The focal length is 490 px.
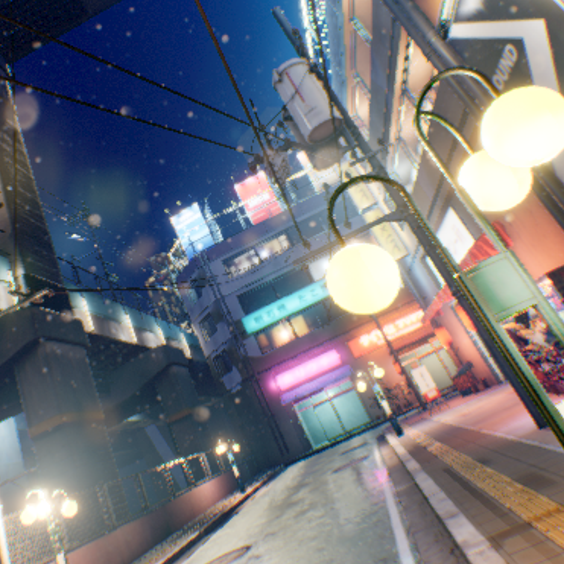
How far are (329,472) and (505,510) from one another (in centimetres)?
1324

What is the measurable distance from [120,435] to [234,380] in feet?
109

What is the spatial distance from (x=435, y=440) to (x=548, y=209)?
5.89 meters

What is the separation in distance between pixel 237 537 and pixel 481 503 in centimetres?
824

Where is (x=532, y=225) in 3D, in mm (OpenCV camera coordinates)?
(5077, -1233, 10727)

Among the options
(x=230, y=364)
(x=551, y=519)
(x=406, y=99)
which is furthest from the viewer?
(x=230, y=364)

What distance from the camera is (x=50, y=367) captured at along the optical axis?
1753 cm

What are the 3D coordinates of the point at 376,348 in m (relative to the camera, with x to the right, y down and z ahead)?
(6.01, 4.26, 34.24)

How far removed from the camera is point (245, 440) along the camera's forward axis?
33912mm

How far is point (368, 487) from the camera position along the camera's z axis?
450 inches

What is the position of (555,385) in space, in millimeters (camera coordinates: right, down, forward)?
(5378, 1986, 10856)

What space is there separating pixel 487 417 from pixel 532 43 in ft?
27.2

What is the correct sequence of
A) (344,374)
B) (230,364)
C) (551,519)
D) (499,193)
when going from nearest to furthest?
(499,193) < (551,519) < (344,374) < (230,364)

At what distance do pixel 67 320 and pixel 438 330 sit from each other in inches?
613

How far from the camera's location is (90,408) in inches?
745

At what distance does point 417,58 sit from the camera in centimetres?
1283

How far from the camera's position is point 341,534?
27.1 ft

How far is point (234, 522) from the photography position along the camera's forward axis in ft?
51.1

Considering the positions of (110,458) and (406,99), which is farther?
(110,458)

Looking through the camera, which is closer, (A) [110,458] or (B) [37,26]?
(A) [110,458]

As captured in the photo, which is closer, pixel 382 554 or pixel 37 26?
pixel 382 554

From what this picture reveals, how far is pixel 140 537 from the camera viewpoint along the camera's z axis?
15572mm

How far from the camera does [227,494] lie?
25111mm
